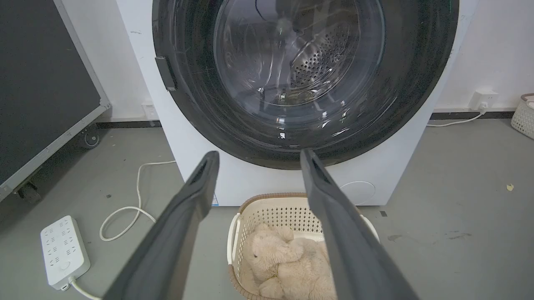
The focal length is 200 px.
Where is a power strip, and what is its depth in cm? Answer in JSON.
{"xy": [62, 250], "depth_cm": 56.7}
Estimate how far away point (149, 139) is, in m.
1.053
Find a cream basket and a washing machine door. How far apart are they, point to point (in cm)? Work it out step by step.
Cream basket: at (267, 212), depth ~ 54.6 cm
Washing machine door: at (195, 108), depth ~ 40.6 cm
Difference in the image plane ~ 29.1 cm
Depth difference = 54.6 - 40.6 = 14.0 cm
Total distance = sqrt(difference in the image plane**2 + depth difference**2) = sqrt(29.1**2 + 14.0**2) = 32.3 cm
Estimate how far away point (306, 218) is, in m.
0.549
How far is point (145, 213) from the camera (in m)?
0.680
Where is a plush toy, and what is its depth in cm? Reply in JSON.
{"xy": [280, 262], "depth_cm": 43.9}
